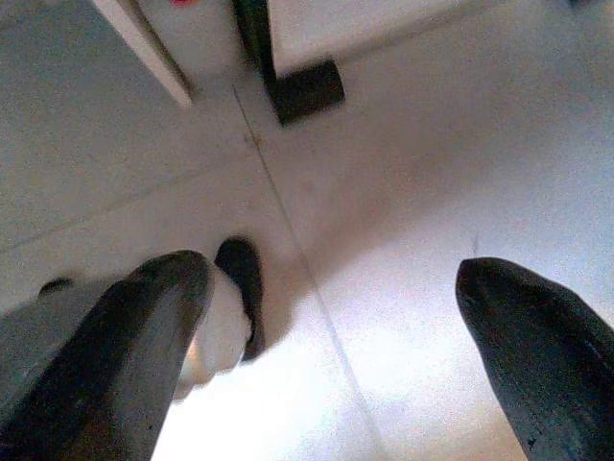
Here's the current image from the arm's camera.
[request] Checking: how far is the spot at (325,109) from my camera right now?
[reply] about 61.0 centimeters
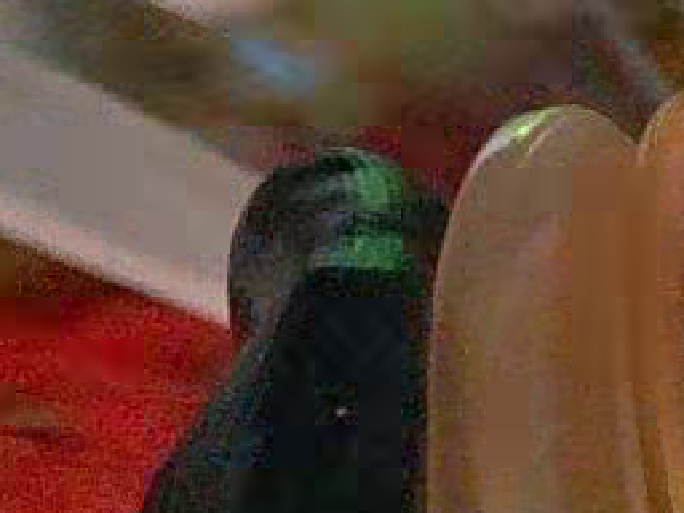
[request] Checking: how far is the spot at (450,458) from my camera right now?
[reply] about 7.4 centimeters
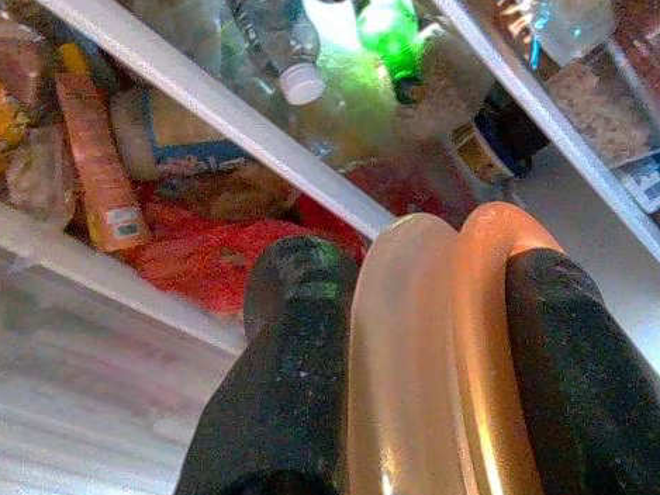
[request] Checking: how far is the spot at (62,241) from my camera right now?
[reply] about 48.1 centimeters
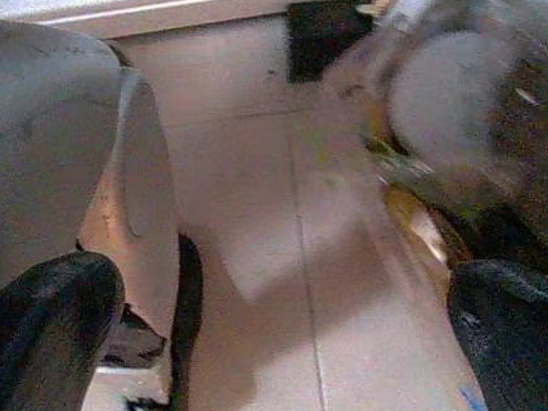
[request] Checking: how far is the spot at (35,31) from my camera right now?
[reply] about 12.7 centimeters
